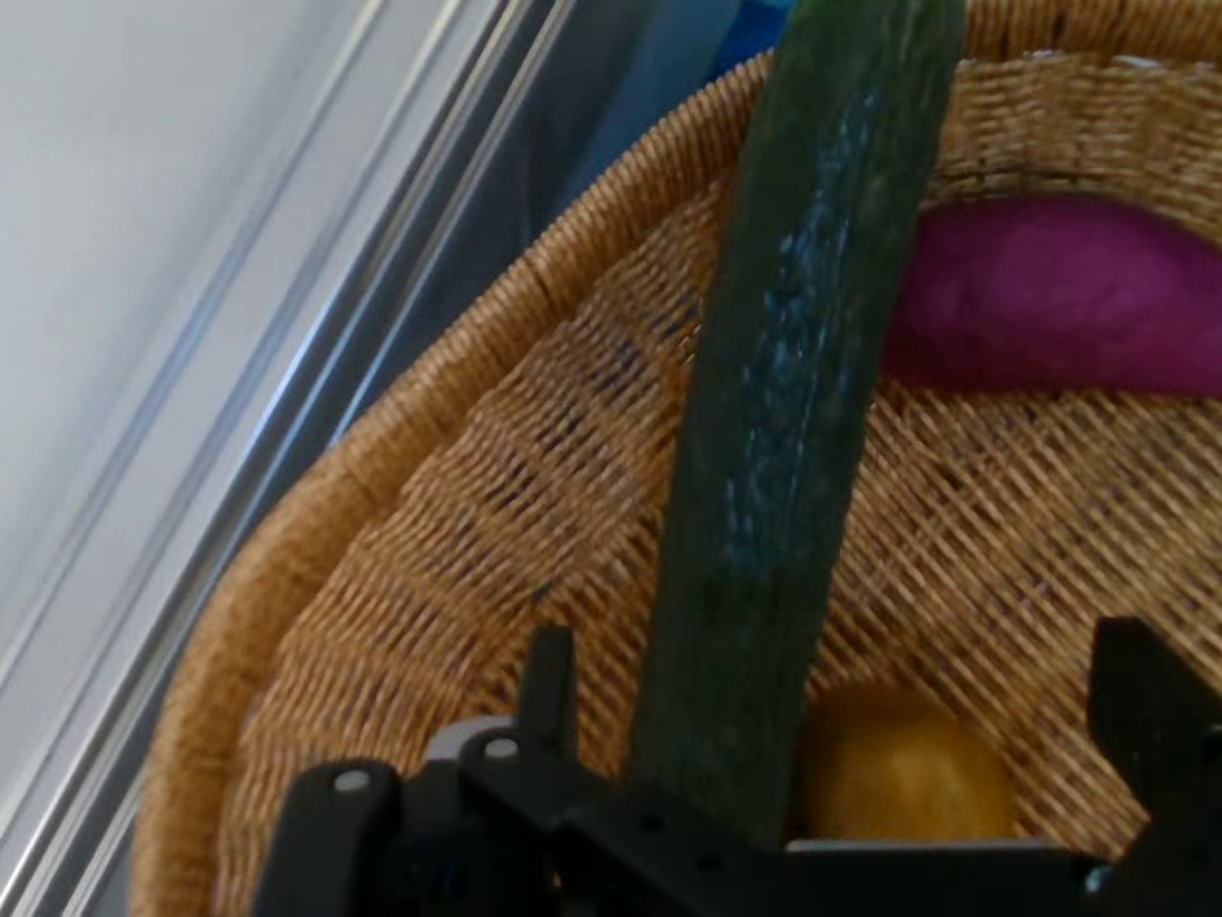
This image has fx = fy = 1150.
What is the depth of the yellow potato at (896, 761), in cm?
26.8
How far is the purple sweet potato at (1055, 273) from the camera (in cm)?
27.1
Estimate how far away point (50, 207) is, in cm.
45.4
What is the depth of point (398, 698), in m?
0.318
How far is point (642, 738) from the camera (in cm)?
24.0
